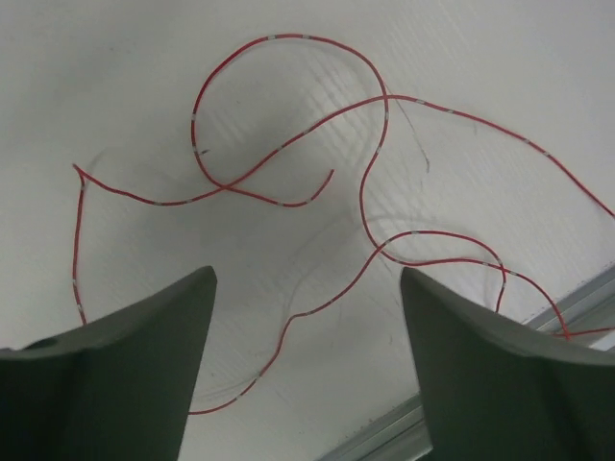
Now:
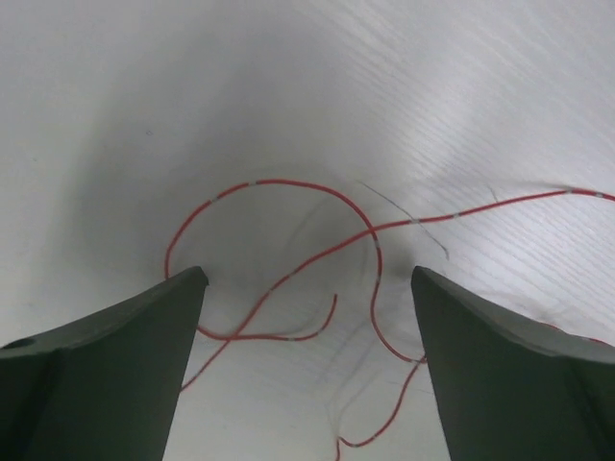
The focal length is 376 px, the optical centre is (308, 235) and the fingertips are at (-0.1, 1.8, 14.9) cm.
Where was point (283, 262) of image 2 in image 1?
[299, 119]
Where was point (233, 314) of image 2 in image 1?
[236, 165]
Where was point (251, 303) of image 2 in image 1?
[257, 158]
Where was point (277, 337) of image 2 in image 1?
[267, 199]
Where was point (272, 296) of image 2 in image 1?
[278, 154]
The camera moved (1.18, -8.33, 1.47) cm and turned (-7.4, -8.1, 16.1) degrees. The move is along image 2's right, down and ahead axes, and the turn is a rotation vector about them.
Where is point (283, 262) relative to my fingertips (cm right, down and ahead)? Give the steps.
Same point in image 1: (299, 119)
Lens distortion: small
Corrected for the turn = (299, 119) rotated by (7.4, 8.1, -16.1) degrees = (312, 64)
Shift in y = 64 - 262 = -198 px
Pixels from centre = 64 - 235 = -171 px
Depth = (focal length · move down - pixels from centre · move ahead) / shift = (376 · (-8.33) - (-171) · 1.47) / (-198) = (-3132.08 - (-251.37)) / (-198) = -2880.71 / (-198) = 14.5 cm
Right of the camera = (x - centre x) · depth / focal length = (283 - 308) · 14.5 / 376 = -1.0 cm
Down from the camera = (y - centre y) · depth / focal length = (262 - 235) · 14.5 / 376 = 1.0 cm
From the fingertips = (right, down, depth) - fingertips = (-1.0, 1.0, 14.5) - (-0.1, 1.8, 14.9) = (-0.9, -0.8, -0.4) cm
If I closed now, would that point be between the fingertips? yes
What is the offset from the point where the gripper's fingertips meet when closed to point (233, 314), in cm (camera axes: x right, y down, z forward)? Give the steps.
Same point in image 1: (236, 165)
Lens distortion: small
Corrected for the turn = (236, 165) rotated by (7.4, 8.1, -16.1) degrees = (265, 132)
Shift in y = 132 - 314 = -182 px
Pixels from centre = 132 - 235 = -103 px
Depth = (focal length · move down - pixels from centre · move ahead) / shift = (376 · (-8.33) - (-103) · 1.47) / (-182) = (-3132.08 - (-151.41)) / (-182) = -2980.67 / (-182) = 16.4 cm
Right of the camera = (x - centre x) · depth / focal length = (233 - 308) · 16.4 / 376 = -3.3 cm
Down from the camera = (y - centre y) · depth / focal length = (314 - 235) · 16.4 / 376 = 3.4 cm
From the fingertips = (right, down, depth) - fingertips = (-3.3, 3.4, 16.4) - (-0.1, 1.8, 14.9) = (-3.2, 1.6, 1.5) cm
If I closed now, would that point be between the fingertips? no
